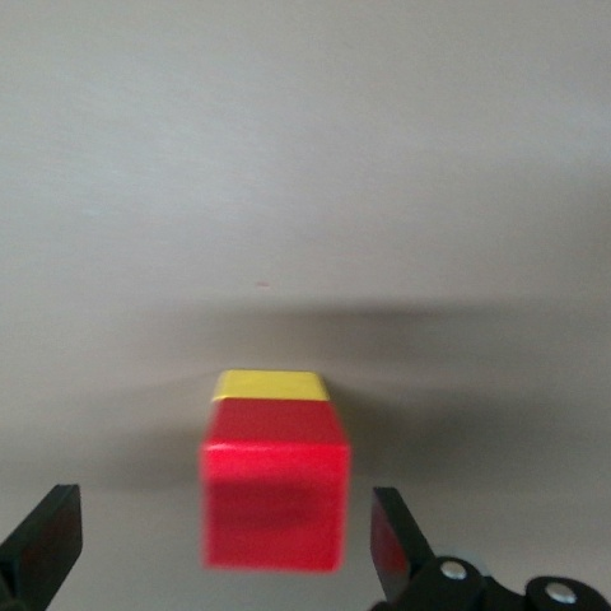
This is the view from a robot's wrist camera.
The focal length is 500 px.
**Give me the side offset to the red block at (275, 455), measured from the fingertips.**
16 millimetres right.

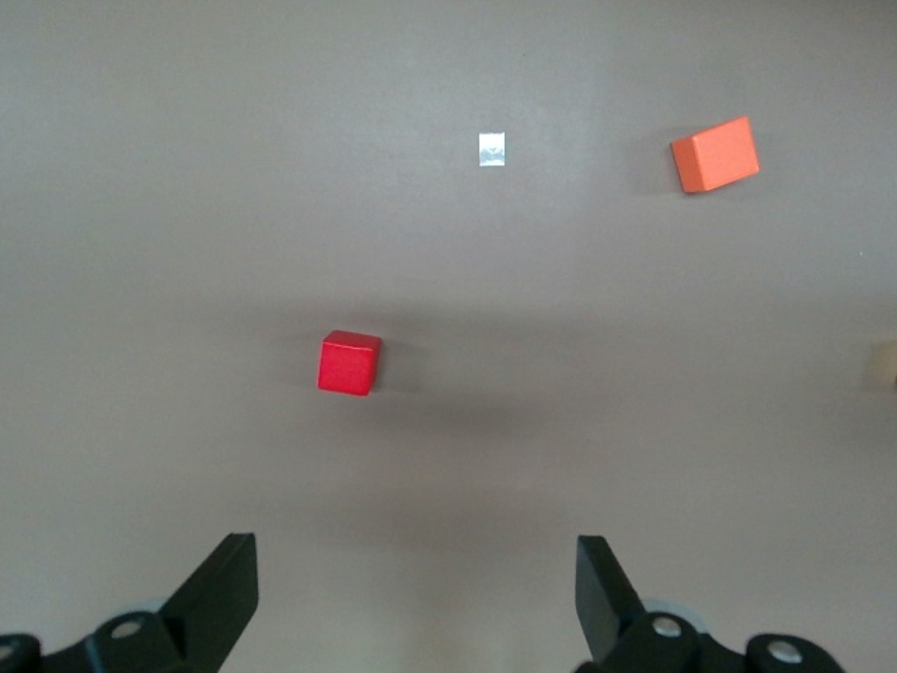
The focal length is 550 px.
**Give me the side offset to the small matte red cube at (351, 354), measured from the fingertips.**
85 millimetres left.

